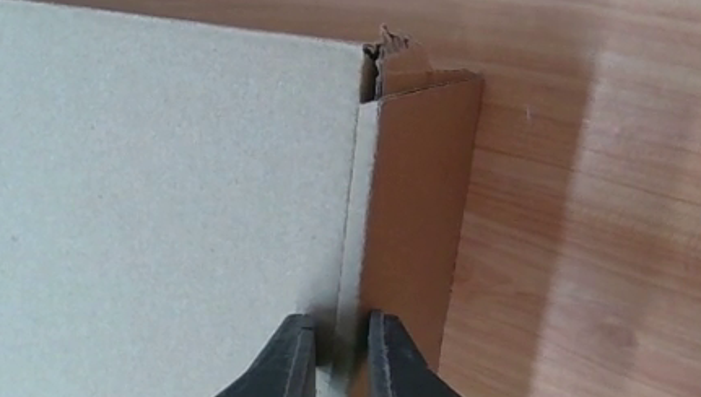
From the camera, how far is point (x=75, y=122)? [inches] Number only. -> 6.5
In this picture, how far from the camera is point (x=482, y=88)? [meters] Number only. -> 0.178
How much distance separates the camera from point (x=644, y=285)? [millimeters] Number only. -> 164
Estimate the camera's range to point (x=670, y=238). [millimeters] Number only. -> 159
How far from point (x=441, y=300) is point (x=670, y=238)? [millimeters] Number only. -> 59
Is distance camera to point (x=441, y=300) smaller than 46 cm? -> Yes.
